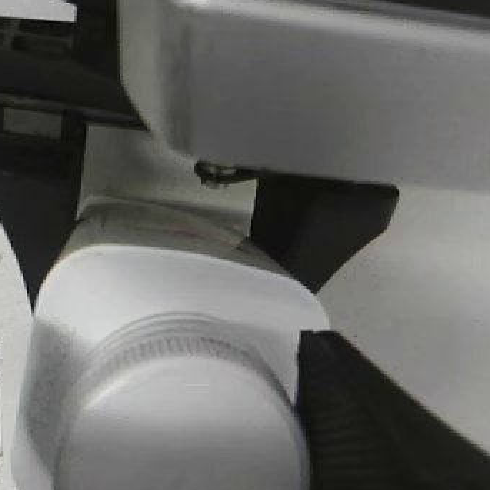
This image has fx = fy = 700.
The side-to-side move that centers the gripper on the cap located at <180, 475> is 0.004 m right.
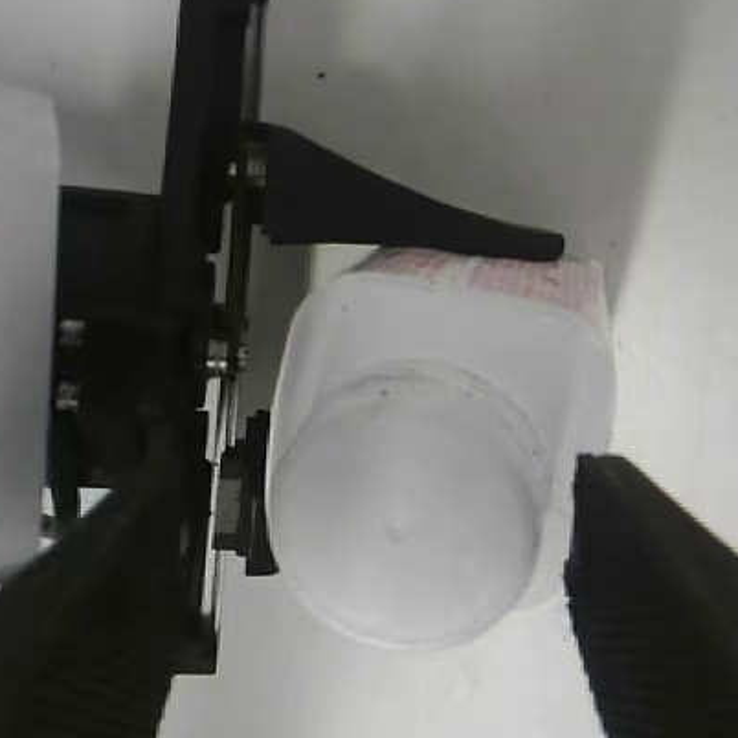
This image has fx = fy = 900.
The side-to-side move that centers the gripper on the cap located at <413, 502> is 0.004 m right.
